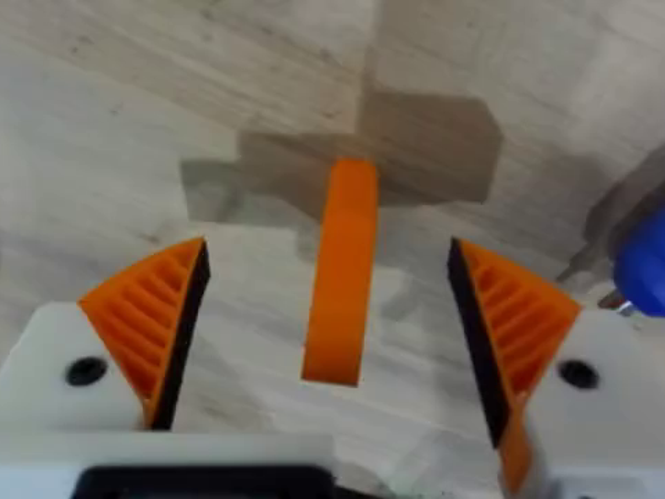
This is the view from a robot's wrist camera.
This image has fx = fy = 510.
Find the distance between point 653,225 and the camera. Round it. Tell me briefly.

It's roughly 20 cm from the lens.

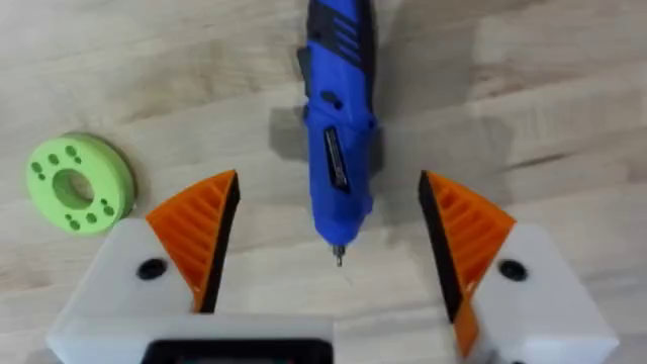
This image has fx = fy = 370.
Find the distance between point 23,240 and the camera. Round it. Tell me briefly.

It's roughly 37 cm from the lens.

